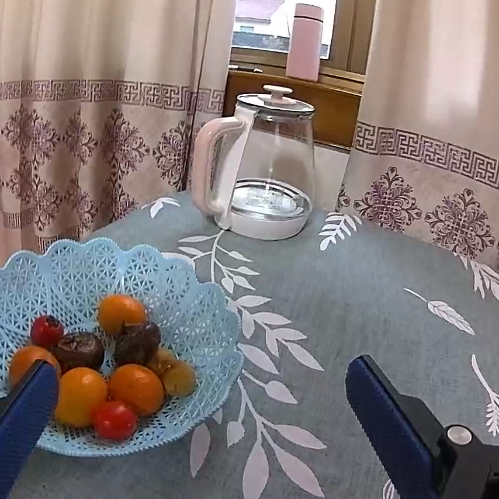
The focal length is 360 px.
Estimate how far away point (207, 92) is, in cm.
66.0
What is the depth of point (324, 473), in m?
0.209
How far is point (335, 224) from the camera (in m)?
0.557
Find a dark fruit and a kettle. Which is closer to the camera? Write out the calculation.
Dark fruit: at (139, 340), depth ~ 25.3 cm
Kettle: at (252, 177), depth ~ 48.6 cm
Compare the depths: 25.3 < 48.6
Closer to the camera: dark fruit
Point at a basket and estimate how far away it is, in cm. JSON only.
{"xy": [64, 282], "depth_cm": 31.7}
